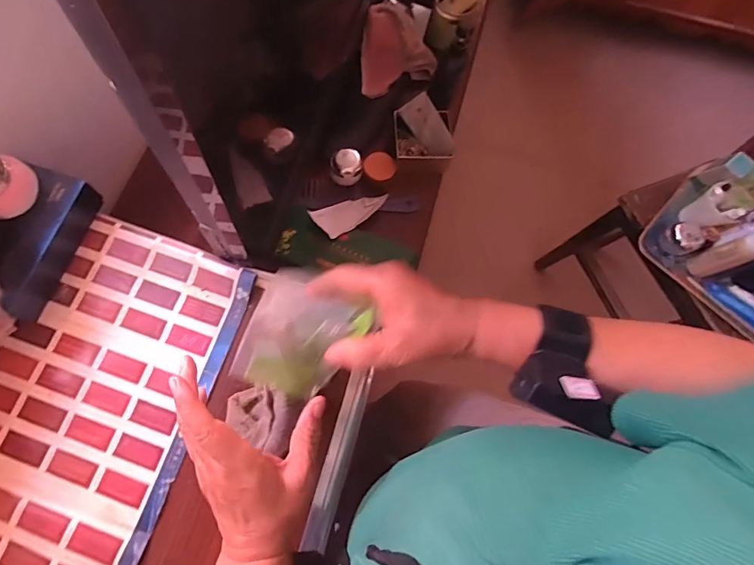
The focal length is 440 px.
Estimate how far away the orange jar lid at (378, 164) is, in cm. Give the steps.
Edges: (363, 166), (397, 166)
Real span ≈ 6.1 cm
Span in the image = 397 - 363 = 34 px
Depth = focal length × real span / span in the image = 440 × 6.1 / 34 = 78.9 cm
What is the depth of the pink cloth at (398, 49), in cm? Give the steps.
Edges: (386, 0), (386, 93)
Real span ≈ 18.2 cm
Span in the image = 93 - 0 = 93 px
Depth = focal length × real span / span in the image = 440 × 18.2 / 93 = 86.1 cm
